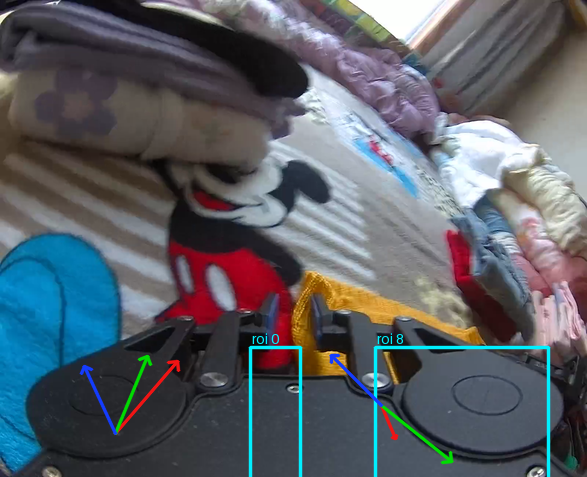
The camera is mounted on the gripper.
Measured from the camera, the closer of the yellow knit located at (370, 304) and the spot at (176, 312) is the spot at (176, 312).
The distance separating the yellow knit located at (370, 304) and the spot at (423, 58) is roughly 1715 mm.
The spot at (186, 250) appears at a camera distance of 150 mm.
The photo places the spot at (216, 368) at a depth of 63 mm.
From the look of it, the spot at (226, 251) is 167 mm from the camera.
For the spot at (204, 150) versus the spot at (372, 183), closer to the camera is the spot at (204, 150).
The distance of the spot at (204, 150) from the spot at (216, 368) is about 167 mm.
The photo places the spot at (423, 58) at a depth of 1267 mm.
